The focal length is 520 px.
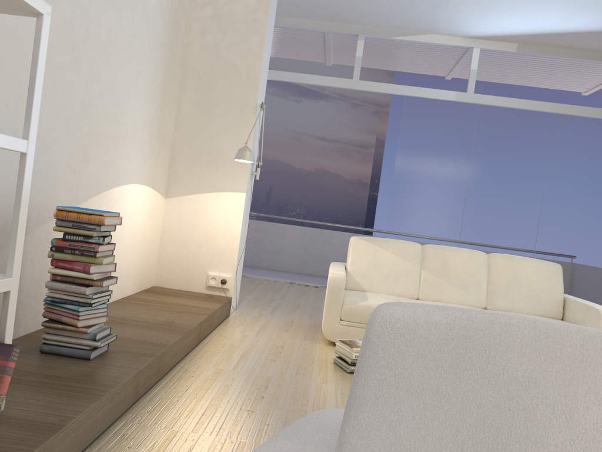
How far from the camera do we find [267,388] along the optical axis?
2.86 m

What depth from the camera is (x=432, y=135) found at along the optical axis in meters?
7.03

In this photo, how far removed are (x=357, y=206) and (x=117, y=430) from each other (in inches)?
477

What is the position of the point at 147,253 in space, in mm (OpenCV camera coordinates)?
(-1283, 229, 4369)

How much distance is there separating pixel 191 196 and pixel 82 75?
1.80m

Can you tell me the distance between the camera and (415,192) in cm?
705

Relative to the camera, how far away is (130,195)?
384 cm

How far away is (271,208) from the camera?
486 inches

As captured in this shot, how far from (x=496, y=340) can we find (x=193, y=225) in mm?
4030

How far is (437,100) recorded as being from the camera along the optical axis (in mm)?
7016

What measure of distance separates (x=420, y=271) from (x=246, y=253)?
13.9 feet

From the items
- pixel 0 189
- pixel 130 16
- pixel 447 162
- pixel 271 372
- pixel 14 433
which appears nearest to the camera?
pixel 14 433

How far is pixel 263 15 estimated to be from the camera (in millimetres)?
4542

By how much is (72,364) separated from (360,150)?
474 inches

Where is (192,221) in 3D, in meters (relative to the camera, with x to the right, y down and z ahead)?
(-0.96, -0.04, 4.61)

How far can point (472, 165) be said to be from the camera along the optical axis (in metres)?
7.00

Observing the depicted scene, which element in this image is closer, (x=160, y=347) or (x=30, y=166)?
(x=30, y=166)

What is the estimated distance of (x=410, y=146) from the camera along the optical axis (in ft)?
23.1

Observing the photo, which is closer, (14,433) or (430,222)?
(14,433)

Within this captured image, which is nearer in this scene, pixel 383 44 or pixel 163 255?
pixel 163 255

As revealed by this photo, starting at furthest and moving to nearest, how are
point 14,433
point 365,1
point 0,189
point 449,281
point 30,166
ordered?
point 365,1 → point 449,281 → point 0,189 → point 30,166 → point 14,433

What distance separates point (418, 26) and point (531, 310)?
4088 millimetres

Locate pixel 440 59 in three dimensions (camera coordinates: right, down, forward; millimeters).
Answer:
(2048, -2455, 7681)
